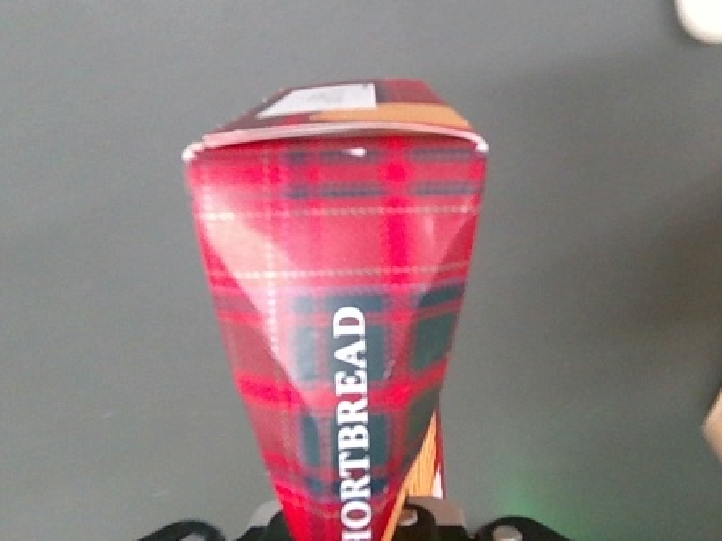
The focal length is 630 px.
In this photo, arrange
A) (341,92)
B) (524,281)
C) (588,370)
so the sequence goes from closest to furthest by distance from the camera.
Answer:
(341,92) → (524,281) → (588,370)

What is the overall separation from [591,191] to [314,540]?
478 millimetres

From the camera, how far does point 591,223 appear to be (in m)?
0.53

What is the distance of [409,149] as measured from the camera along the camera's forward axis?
0.09 metres

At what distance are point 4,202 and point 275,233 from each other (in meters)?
0.54

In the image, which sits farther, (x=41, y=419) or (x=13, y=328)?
(x=41, y=419)

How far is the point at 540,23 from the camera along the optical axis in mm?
462

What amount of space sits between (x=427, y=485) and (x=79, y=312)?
488 millimetres

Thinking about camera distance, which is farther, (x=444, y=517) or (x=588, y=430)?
(x=588, y=430)

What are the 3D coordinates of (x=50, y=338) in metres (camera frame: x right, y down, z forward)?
(-0.290, 0.064, 0.610)

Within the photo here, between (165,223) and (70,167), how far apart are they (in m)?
0.09

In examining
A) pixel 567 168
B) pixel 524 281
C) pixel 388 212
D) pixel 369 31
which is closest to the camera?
pixel 388 212

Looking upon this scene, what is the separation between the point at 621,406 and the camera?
0.62m

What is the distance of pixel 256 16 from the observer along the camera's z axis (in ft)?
1.54

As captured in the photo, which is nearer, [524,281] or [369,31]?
[369,31]

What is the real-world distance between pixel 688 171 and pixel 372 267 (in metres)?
0.51

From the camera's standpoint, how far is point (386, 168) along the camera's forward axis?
3.53 inches

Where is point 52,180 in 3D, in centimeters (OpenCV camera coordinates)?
(-25.5, -7.5, 53.7)

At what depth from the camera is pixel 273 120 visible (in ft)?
0.32

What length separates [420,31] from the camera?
18.48 inches

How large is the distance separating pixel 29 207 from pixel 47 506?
0.36 meters

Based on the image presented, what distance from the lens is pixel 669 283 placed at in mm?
558

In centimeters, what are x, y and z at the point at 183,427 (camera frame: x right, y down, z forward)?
(-18.0, 16.0, 65.5)
